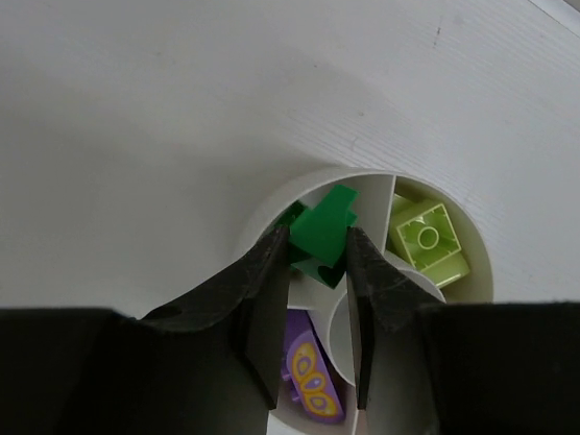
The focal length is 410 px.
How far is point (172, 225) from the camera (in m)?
0.273
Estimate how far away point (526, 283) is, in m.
0.349
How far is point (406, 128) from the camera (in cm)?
30.9
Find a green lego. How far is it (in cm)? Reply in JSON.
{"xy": [424, 237], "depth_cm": 23.5}
